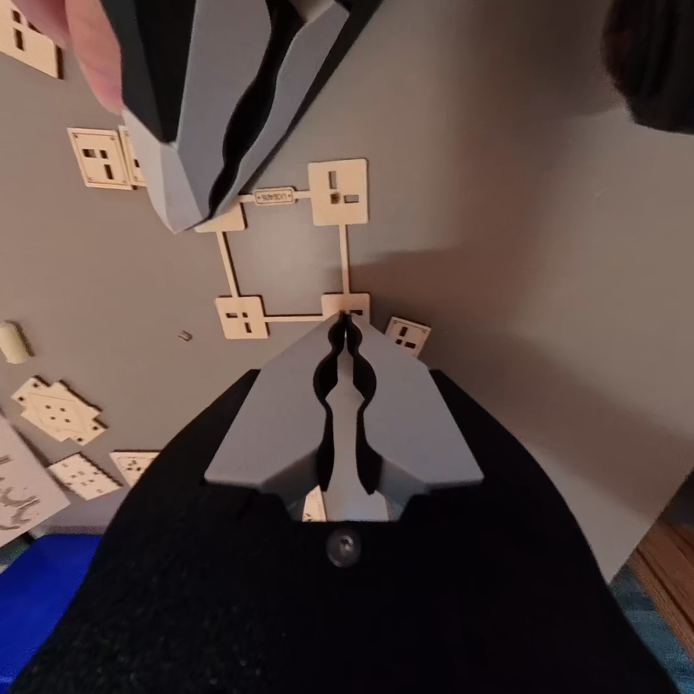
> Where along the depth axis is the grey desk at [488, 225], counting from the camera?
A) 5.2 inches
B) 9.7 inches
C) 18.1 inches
A)
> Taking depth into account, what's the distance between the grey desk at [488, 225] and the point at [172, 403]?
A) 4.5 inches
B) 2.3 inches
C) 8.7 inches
C)
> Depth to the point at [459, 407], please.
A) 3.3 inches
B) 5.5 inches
A)
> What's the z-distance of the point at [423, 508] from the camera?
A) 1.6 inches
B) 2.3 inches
B)
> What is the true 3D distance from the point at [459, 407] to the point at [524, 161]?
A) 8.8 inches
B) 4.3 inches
B)
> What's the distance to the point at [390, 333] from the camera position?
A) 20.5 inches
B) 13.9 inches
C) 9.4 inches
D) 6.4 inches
D)
